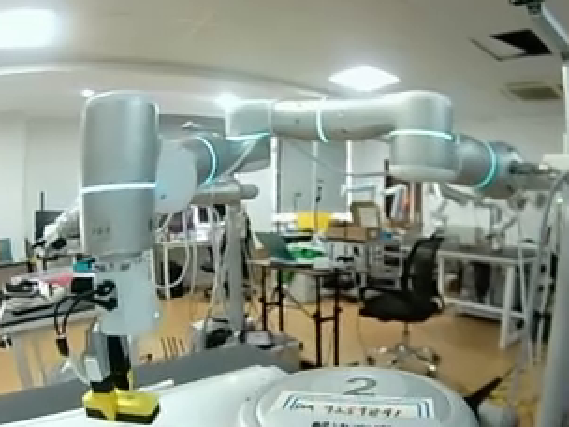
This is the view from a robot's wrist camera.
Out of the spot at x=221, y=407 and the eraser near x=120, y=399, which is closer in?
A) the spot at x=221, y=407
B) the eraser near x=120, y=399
B)

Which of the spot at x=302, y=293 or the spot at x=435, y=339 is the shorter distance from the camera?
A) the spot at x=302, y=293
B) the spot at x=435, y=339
B)

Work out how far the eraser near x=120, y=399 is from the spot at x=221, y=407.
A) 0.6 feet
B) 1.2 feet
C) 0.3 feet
A)

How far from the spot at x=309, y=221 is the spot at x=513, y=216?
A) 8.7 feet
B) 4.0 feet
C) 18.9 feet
A)

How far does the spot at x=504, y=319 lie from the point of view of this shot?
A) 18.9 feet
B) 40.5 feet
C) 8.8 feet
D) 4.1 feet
C)

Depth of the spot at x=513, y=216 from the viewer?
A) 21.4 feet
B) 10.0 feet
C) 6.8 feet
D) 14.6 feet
B)

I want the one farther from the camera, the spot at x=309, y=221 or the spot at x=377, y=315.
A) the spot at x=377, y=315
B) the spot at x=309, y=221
B)

